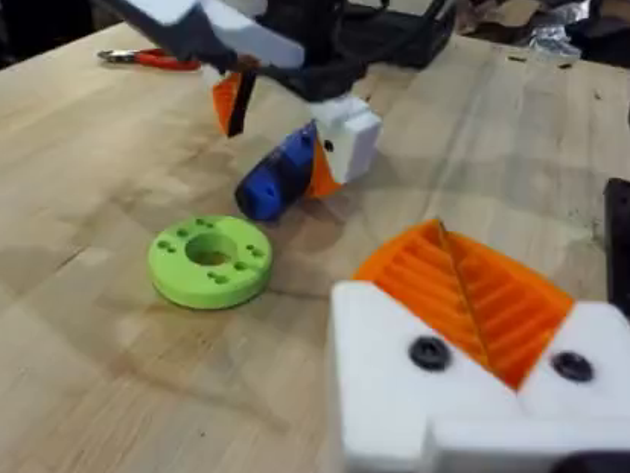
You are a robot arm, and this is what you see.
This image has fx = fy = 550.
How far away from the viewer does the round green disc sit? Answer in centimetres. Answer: The distance between the lens and the round green disc is 41.7 cm.
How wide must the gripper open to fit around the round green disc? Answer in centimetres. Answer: In reality, the round green disc is 8.4 cm wide.
